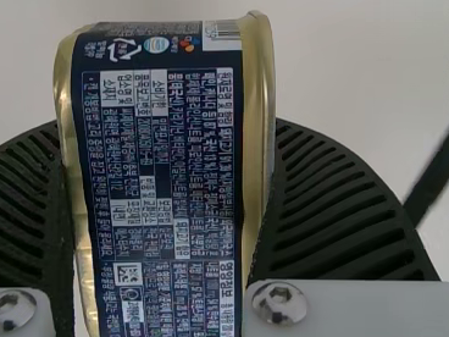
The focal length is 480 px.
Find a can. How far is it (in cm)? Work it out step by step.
Position in the image: (158, 100)
Endpoints: (66, 181), (270, 181)
Apparent size = 270 − 66 = 204 px
Real size ≈ 4.4 cm
Distance from the camera = focal length × real size ÷ apparent size = 480 × 4.4 ÷ 204 = 10.4 cm
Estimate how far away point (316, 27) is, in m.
0.283
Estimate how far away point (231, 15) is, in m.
0.276
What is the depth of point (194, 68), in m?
0.098
